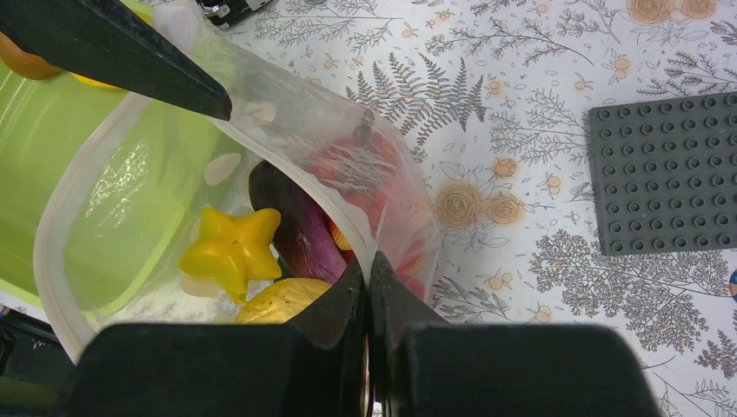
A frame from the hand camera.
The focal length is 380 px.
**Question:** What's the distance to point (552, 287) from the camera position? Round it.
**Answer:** 13 in

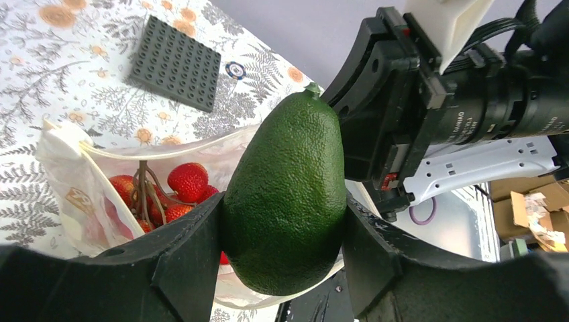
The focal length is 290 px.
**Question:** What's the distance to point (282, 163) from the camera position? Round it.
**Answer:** 4 in

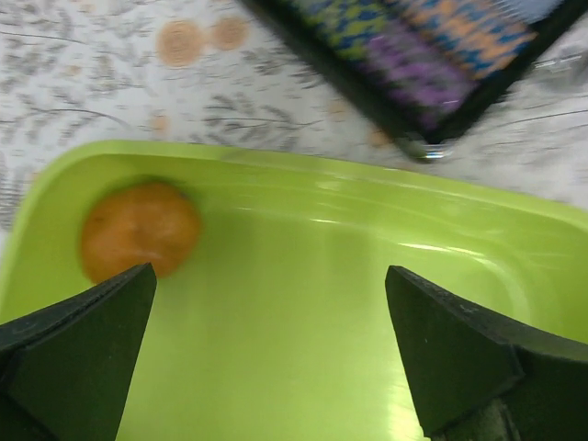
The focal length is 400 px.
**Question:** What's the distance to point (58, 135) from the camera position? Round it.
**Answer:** 12 in

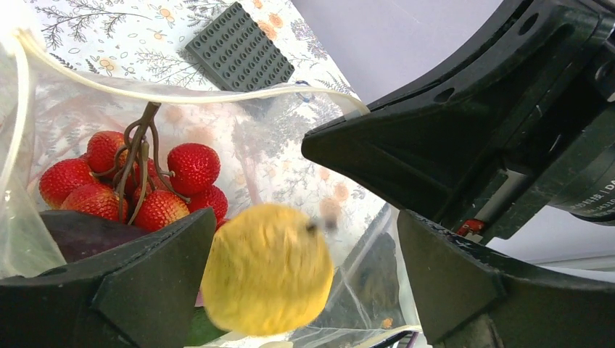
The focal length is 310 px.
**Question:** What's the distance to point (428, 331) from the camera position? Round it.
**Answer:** 4 in

